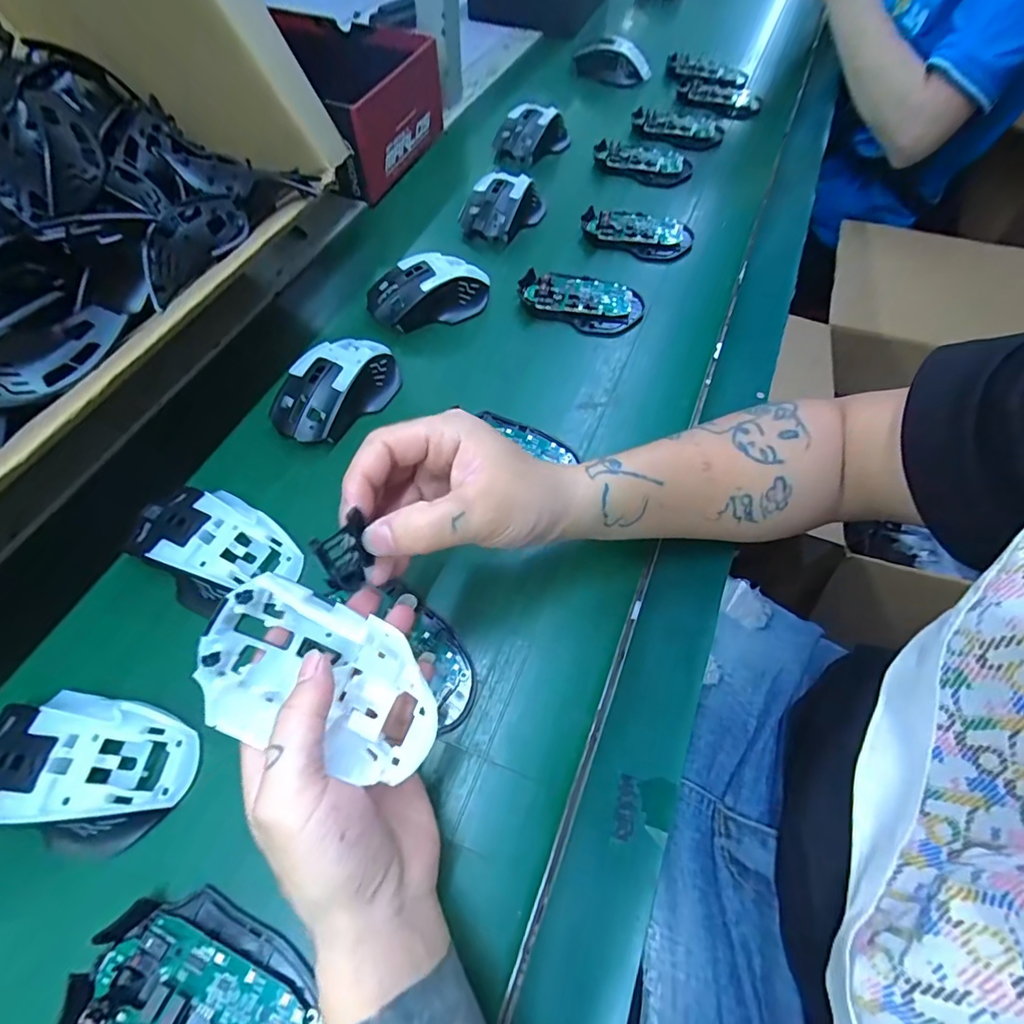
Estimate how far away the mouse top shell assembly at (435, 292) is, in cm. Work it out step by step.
Edges: (366, 301), (490, 280)
Real size ≈ 11.4 cm
Size in the image = √((490 − 366)² + (301 − 280)²) = 126 px
Focal length ≈ 500 px
Depth = focal length × real size ÷ size in the image = 500 × 11.4 ÷ 126 = 45.2 cm
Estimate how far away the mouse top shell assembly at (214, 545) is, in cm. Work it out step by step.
Edges: (126, 546), (303, 565)
Real size ≈ 11.6 cm
Size in the image = √((303 − 126)² + (565 − 546)²) = 178 px
Depth = focal length × real size ÷ size in the image = 500 × 11.6 ÷ 178 = 32.6 cm
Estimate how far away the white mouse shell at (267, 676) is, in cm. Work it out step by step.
Edges: (199, 640), (436, 738)
Real size ≈ 11.6 cm
Size in the image = √((436 − 199)² + (738 − 640)²) = 256 px
Depth = focal length × real size ÷ size in the image = 500 × 11.6 ÷ 256 = 22.7 cm
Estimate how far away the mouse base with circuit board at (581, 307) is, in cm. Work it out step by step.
Edges: (517, 289), (643, 318)
Real size ≈ 12.0 cm
Size in the image = √((643 − 517)² + (318 − 289)²) = 129 px
Depth = focal length × real size ÷ size in the image = 500 × 12.0 ÷ 129 = 46.5 cm
